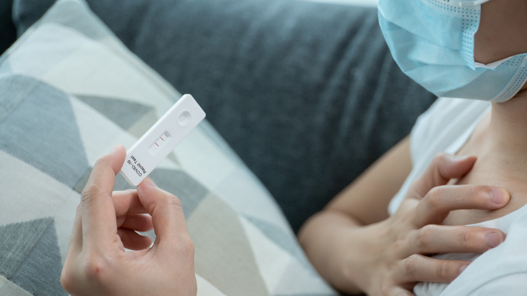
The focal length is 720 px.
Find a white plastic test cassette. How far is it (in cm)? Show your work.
Location: (161, 139)
Endpoints: (125, 178), (196, 102)
Size in pixels = √((196 − 125)² + (178 − 102)²) = 104 px
Actual size ≈ 6.8 cm
Depth = focal length × actual size ÷ size in pixels = 720 × 6.8 ÷ 104 = 47.1 cm
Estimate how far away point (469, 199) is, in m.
0.48
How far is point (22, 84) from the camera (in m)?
0.53
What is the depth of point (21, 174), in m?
0.48
